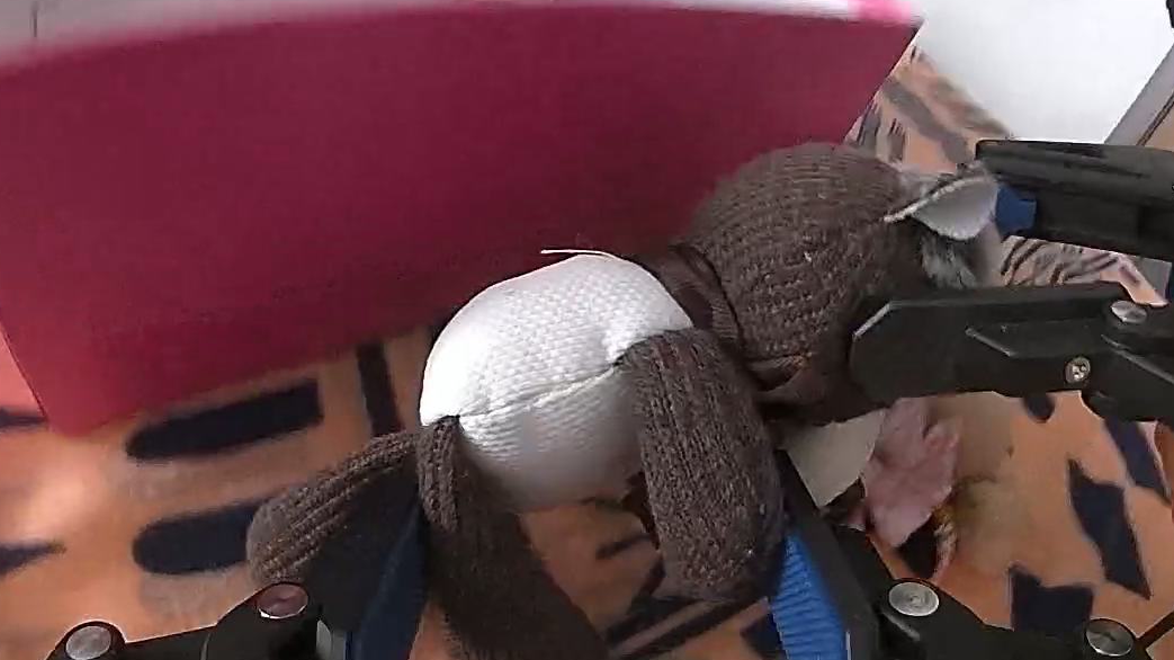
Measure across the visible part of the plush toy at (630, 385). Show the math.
Physical size ≈ 5.6 cm
Edge pixels: (521, 276), (780, 535)
Apparent size = √((780 − 521)² + (535 − 276)²) = 366 px
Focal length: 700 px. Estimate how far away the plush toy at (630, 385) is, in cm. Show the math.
Distance = focal length × physical size / apparent size = 700 × 5.6 / 366 = 10.7 cm
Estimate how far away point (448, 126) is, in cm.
13.5
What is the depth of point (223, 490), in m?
0.141
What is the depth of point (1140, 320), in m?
0.087
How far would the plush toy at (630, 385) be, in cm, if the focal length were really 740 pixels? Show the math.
Distance = focal length × physical size / apparent size = 740 × 5.6 / 366 = 11.3 cm
